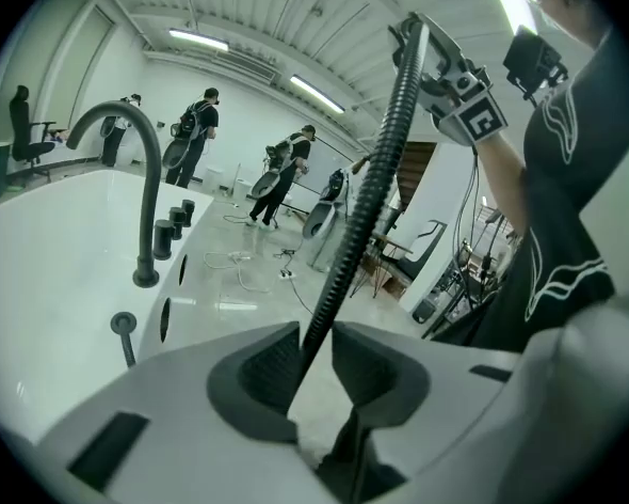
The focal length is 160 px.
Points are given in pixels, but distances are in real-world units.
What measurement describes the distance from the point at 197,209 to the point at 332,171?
263.5 centimetres

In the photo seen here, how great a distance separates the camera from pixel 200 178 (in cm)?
294.6

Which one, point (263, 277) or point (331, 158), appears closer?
point (263, 277)

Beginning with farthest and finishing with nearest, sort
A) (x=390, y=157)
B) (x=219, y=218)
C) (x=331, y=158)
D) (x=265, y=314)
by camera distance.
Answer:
(x=331, y=158) → (x=219, y=218) → (x=265, y=314) → (x=390, y=157)

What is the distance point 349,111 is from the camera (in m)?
2.683

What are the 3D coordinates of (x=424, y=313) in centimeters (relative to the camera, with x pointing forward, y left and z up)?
(181.8, -145.2, -82.7)

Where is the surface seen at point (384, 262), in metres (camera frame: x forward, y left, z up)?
(2.594, -1.182, -0.179)

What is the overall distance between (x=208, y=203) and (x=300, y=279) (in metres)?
1.053

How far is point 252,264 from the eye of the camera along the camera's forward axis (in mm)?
1400

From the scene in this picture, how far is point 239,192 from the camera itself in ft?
10.173

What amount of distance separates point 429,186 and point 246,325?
2973 mm

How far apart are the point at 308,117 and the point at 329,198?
3.028 m

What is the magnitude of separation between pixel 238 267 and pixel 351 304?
1.116 m

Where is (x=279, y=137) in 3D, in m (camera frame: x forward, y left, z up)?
(3.161, 0.808, 2.643)

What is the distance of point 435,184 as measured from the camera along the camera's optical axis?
2.049 m

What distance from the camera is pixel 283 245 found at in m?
2.086

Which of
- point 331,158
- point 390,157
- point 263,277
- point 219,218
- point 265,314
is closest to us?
point 390,157

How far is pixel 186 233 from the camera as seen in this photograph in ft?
1.334

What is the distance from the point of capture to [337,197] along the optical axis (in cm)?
154.2

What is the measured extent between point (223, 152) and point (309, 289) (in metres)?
3.490

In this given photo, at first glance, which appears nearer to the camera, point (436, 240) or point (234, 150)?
point (436, 240)

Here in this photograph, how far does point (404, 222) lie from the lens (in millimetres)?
2497

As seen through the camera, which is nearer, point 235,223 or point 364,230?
point 364,230
